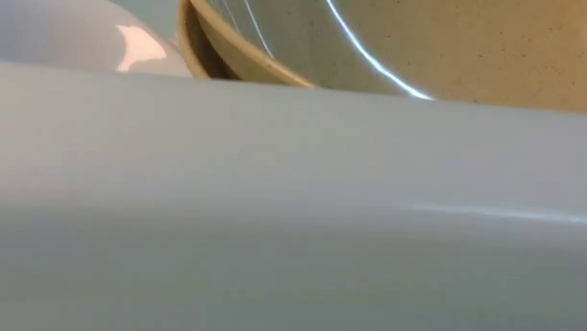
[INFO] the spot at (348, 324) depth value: 6.2 inches
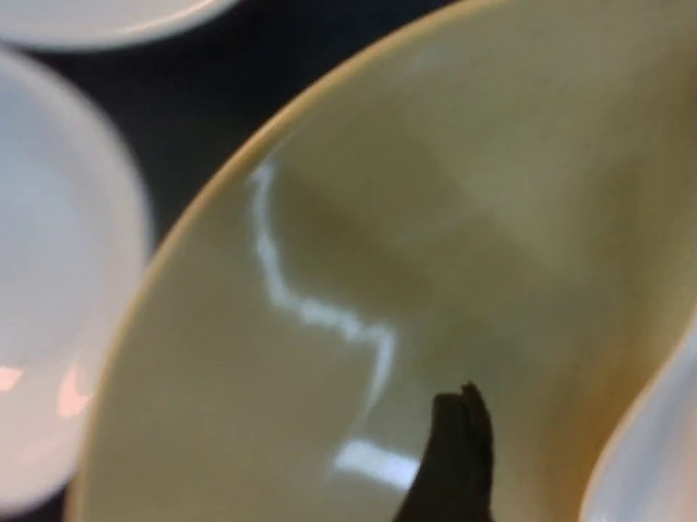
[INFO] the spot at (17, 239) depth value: 8.5 inches
